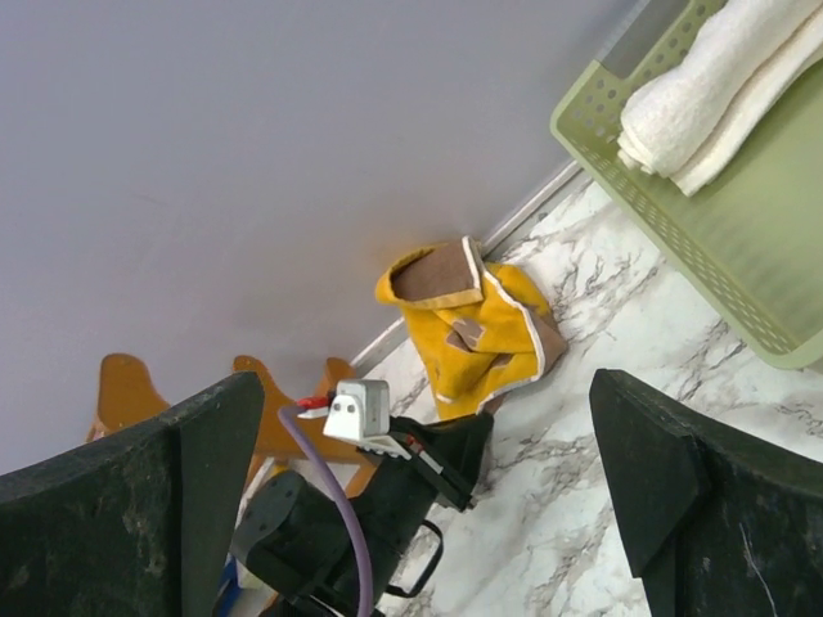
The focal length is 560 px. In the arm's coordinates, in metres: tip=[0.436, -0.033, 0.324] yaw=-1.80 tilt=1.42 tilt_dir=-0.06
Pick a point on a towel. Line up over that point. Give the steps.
Towel: at (488, 339)
Spot straight below the gripper: (821, 491)
Error right in the picture ≈ -0.231 m
Error up in the picture ≈ 0.166 m
Picture right, in the arm's axes = (cos(yaw), sin(yaw)) = (cos(-1.80), sin(-1.80)) = (-0.227, -0.974)
Picture up, in the arm's axes = (-sin(yaw), cos(yaw)) = (0.974, -0.227)
Move = error right × picture right + error up × picture up = -0.231 × (-0.227, -0.974) + 0.166 × (0.974, -0.227) = (0.214, 0.187) m
Goal = tip + move = (0.436, -0.033) + (0.214, 0.187) = (0.650, 0.154) m
Length of the move = √(0.214² + 0.187²) = 0.284 m
Lined up to begin with (within 0.02 m)? 0.284 ≥ 0.02, so no
